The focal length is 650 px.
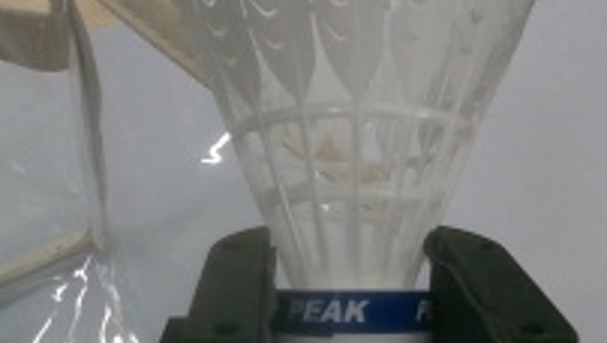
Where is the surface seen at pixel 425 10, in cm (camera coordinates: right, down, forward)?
(1.6, -2.1, 9.0)

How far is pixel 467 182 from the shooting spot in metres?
0.419

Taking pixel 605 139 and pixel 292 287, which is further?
pixel 605 139

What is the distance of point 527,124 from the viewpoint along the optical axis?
45.9 cm

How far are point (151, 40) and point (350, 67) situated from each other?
0.270 ft

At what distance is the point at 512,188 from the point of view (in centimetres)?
42.7

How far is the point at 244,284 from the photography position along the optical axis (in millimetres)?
88

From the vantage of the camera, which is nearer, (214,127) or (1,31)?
(1,31)

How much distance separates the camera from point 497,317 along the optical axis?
0.079 metres

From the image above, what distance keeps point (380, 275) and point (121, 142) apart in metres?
0.295

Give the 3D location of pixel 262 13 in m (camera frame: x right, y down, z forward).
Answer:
(-0.006, -0.021, 0.092)

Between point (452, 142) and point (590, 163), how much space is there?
0.402 m

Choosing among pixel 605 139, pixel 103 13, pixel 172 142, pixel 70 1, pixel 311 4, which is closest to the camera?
pixel 311 4

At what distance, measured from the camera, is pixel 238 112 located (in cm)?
9.7

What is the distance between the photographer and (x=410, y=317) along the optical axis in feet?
0.302

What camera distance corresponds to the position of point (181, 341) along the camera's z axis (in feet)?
0.249

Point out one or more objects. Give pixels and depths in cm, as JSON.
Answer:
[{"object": "white feather shuttlecock", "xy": [350, 109], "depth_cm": 9.2}]

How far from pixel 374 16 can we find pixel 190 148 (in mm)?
295
